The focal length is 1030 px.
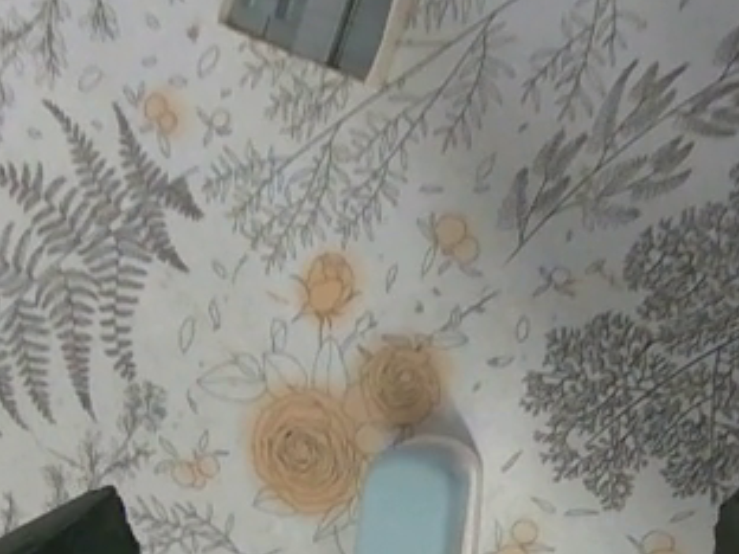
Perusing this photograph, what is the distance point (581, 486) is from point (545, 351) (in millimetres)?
44

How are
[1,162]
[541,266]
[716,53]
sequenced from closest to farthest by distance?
[716,53]
[541,266]
[1,162]

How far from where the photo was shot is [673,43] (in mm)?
294

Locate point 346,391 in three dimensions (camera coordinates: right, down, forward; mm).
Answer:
(-7, 38, 337)

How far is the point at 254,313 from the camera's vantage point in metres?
0.35

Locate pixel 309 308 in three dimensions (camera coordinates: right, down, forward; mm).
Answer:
(-19, 11, 340)

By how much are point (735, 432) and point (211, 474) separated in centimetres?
17.6

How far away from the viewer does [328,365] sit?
33.8 centimetres

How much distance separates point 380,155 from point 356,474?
0.10 m

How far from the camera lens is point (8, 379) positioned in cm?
38.4

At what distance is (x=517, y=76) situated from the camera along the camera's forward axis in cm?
31.0

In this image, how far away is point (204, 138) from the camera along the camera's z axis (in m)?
0.35

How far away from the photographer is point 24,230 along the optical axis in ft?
1.23

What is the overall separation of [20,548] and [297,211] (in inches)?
8.98

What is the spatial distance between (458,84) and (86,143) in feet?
0.44

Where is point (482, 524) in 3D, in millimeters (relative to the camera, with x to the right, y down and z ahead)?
(36, 80, 323)

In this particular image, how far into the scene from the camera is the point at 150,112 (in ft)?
1.16

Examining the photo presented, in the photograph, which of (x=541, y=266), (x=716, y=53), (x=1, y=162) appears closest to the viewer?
(x=716, y=53)

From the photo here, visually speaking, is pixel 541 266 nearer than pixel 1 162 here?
Yes

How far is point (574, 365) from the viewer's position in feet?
1.02

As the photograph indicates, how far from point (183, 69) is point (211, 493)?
144 millimetres

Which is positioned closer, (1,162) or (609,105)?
(609,105)
